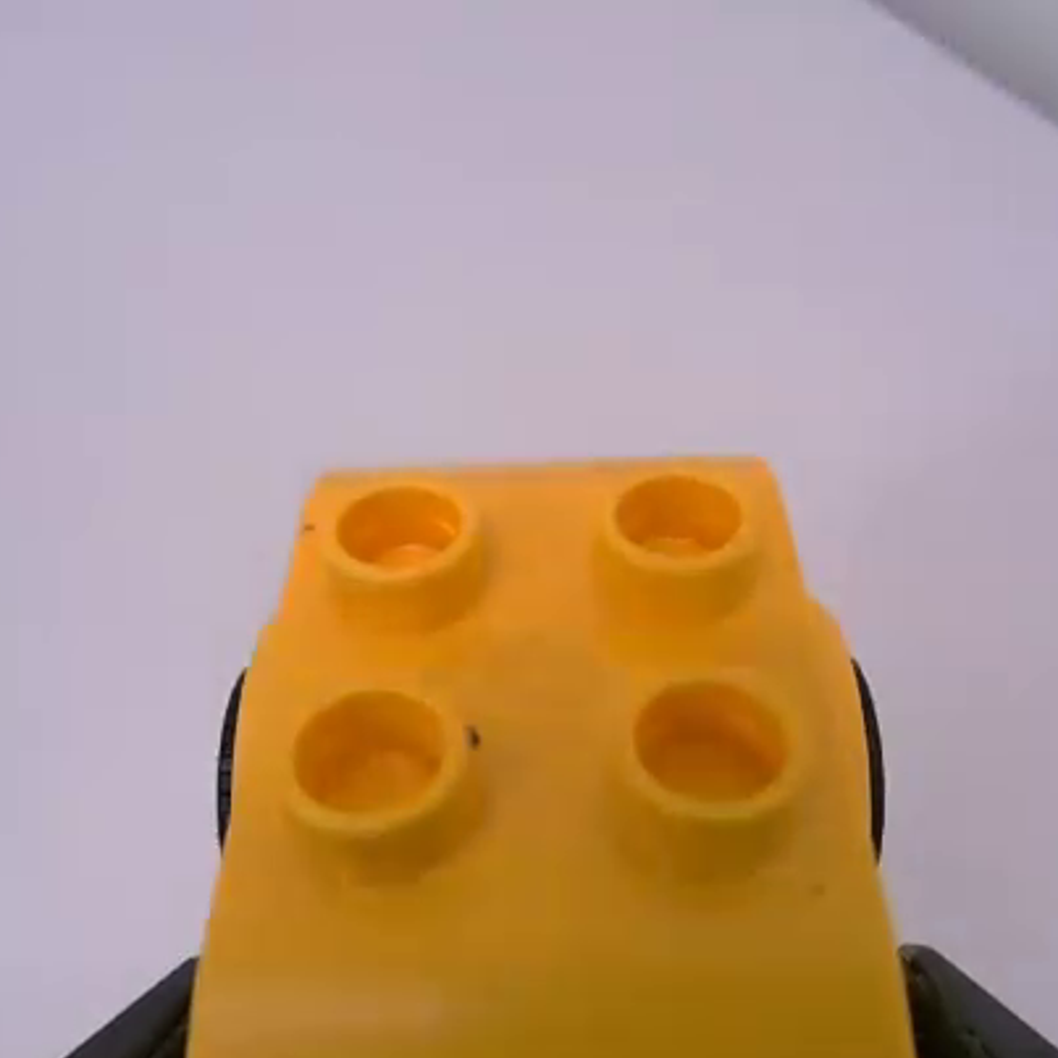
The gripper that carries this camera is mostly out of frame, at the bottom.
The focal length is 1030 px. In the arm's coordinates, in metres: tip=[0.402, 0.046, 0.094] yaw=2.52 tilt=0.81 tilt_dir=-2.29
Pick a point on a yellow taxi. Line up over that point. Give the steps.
Yellow taxi: at (547, 914)
Spot straight below the gripper: (556, 1014)
Gap right in the picture ~ -0.003 m
Gap up in the picture ~ 0.005 m
Picture right, in the arm's axes = (cos(yaw), sin(yaw)) = (cos(2.52), sin(2.52)) = (-0.813, 0.582)
Picture up, in the arm's axes = (-sin(yaw), cos(yaw)) = (-0.582, -0.813)
Move = gap right * picture right + gap up * picture up = -0.003 * (-0.813, 0.582) + 0.005 * (-0.582, -0.813) = (0.000, -0.006) m
Goal = tip + move = (0.402, 0.046) + (0.000, -0.006) = (0.402, 0.040) m
Length of the move = sqrt(0.000**2 + (-0.006)**2) = 0.006 m
Already lined up (within 0.02 m)? 0.006 < 0.02, so yes
